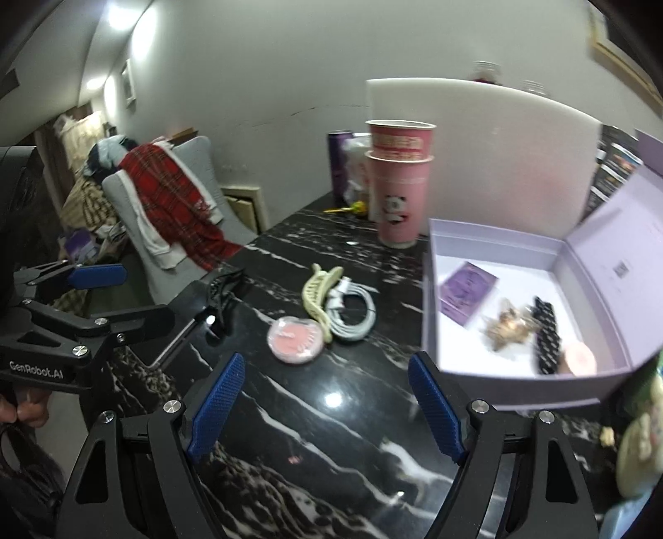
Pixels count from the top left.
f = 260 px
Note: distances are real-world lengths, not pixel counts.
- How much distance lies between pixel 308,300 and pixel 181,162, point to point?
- 33.3 in
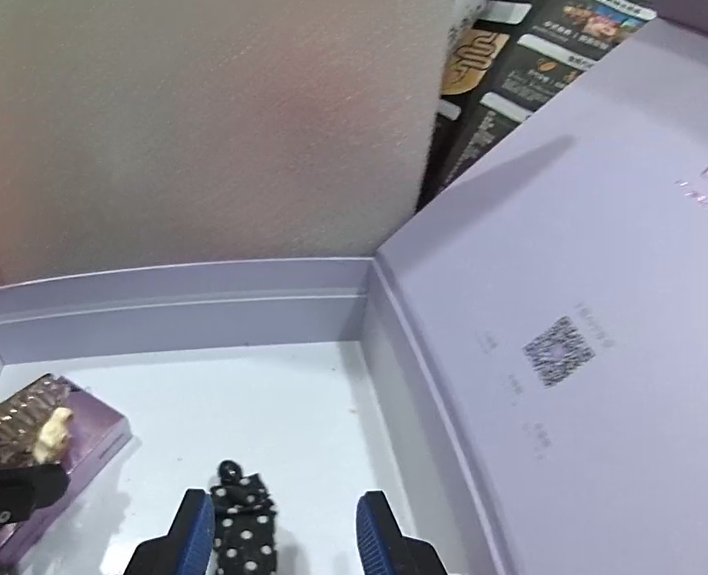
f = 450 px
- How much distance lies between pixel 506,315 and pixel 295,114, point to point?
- 4.8 in
